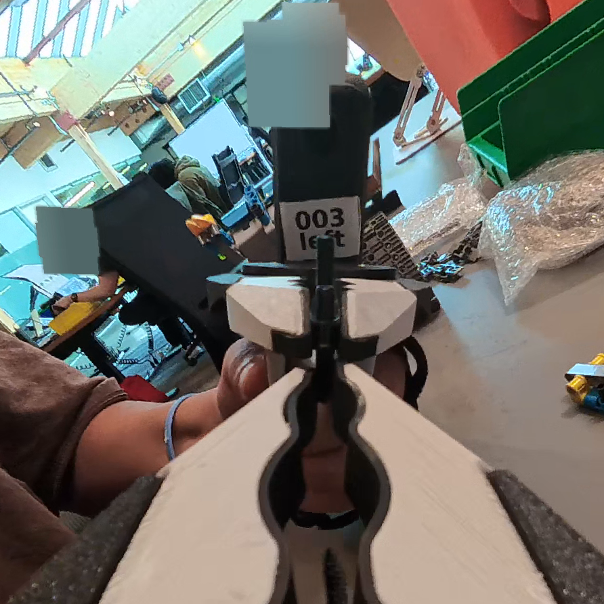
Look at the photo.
1. Checking: how far is the point at 154,430 from my camera right now? Round it.
Close to 0.39 m.
2. Guess how far the point at 331,498 is from the lens. Round it.
It's 0.24 m away.
3. Compare the depth of the point at 580,57 and the point at 225,384; which is closer to the camera?
The nearer one is the point at 225,384.
4. What distance separates the point at 460,251 from the camera? Round it.
0.51 m from the camera.
5. Tell me the distance from the viewpoint to the point at 302,557. Round it.
The point at 302,557 sits about 0.28 m away.
